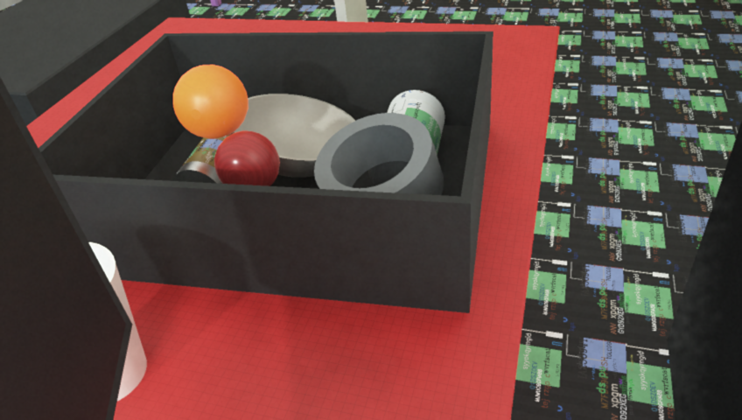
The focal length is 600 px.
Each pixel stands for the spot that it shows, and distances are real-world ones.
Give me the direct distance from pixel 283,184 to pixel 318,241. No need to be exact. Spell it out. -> Eight inches.
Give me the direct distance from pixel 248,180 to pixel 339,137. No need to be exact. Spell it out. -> Four inches.
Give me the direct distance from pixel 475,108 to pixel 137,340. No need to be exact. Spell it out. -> Fourteen inches.
